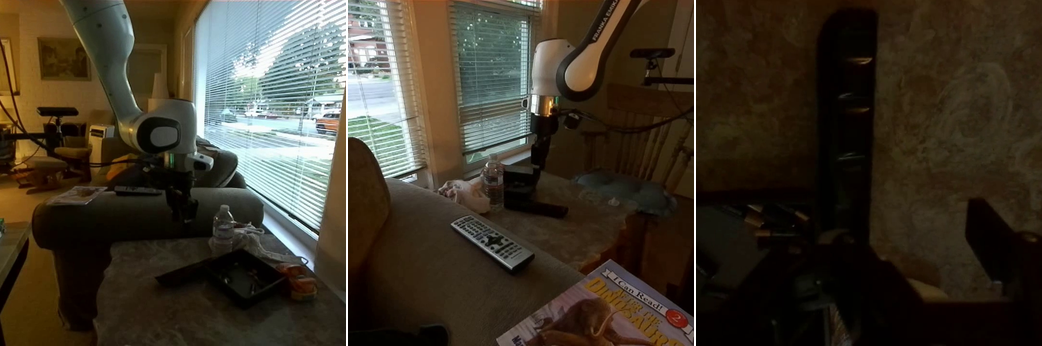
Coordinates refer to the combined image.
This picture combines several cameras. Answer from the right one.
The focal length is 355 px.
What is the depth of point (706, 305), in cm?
37.5
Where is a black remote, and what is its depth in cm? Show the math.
Pixel: (848, 128)
Edge pixels: (817, 123), (872, 125)
Span in pixels = sqrt((872 - 817)**2 + (125 - 123)**2) = 55 px
Actual span ~ 4.4 cm
Distance = focal length * actual span / span in pixels = 355 * 4.4 / 55 = 28.4 cm
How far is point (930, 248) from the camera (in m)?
0.368
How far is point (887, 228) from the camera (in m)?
0.357
